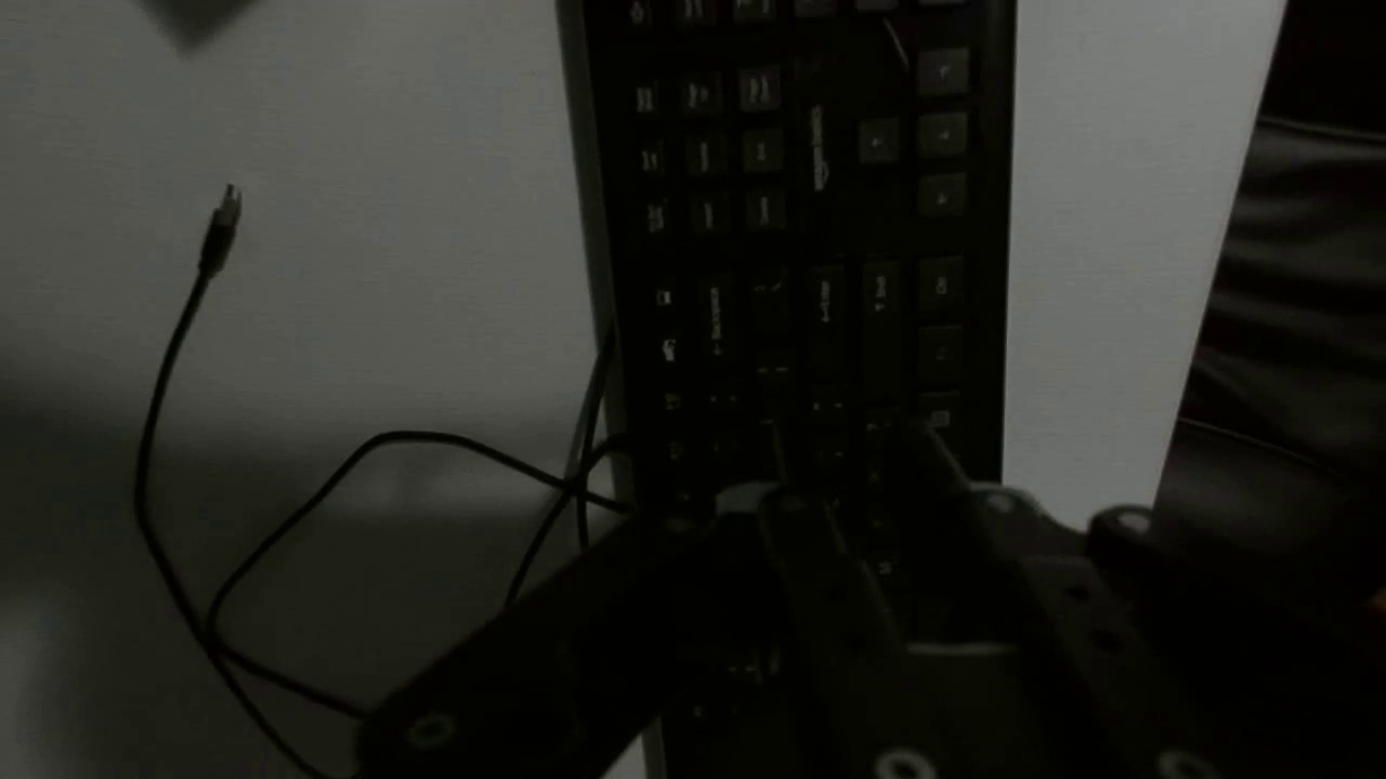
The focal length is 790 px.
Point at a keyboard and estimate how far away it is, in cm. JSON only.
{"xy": [792, 122], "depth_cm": 26.2}
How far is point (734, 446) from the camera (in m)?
0.295
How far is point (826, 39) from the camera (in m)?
0.253
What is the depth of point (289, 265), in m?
0.329
